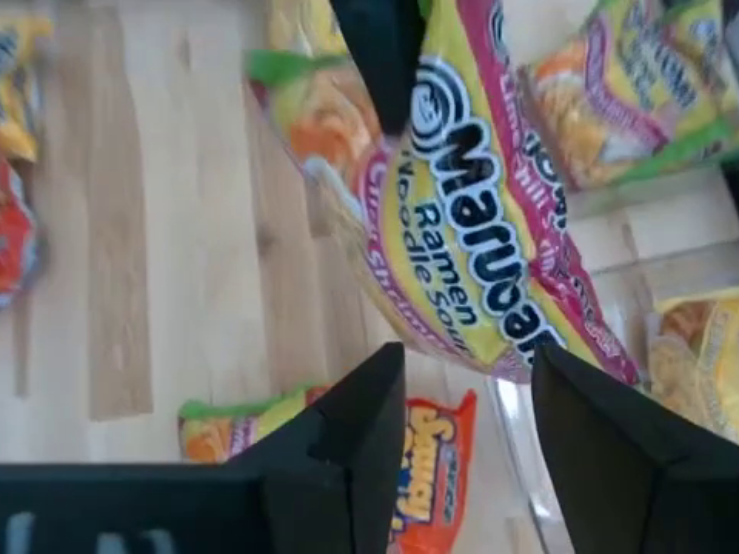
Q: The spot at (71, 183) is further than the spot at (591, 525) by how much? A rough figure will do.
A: The spot at (71, 183) is farther from the camera than the spot at (591, 525) by 36 centimetres.
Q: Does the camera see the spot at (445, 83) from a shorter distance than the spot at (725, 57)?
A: yes
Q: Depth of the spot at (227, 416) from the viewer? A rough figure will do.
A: Seen from the camera, the spot at (227, 416) lies at a depth of 35 centimetres.
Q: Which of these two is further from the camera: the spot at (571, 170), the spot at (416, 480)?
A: Of the spot at (571, 170) and the spot at (416, 480), the camera is farther from the spot at (571, 170).
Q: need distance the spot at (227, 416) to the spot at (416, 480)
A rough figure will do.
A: The spot at (227, 416) and the spot at (416, 480) sit about 14 centimetres from each other.
